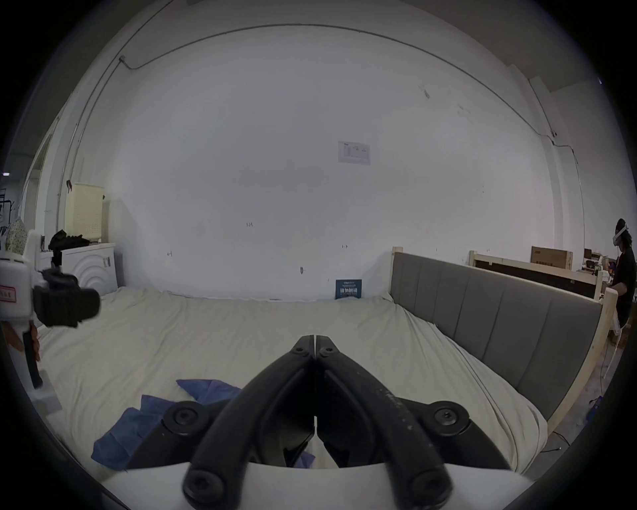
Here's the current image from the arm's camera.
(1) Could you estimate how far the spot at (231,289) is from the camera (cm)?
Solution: About 115.5 cm from the camera.
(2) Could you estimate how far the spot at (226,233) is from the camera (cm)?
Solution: About 111.8 cm from the camera.
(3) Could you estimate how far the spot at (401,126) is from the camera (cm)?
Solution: About 114.5 cm from the camera.
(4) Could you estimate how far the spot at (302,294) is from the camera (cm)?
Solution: About 120.6 cm from the camera.
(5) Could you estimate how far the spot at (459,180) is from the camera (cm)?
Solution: About 123.1 cm from the camera.
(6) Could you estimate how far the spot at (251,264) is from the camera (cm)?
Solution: About 115.5 cm from the camera.
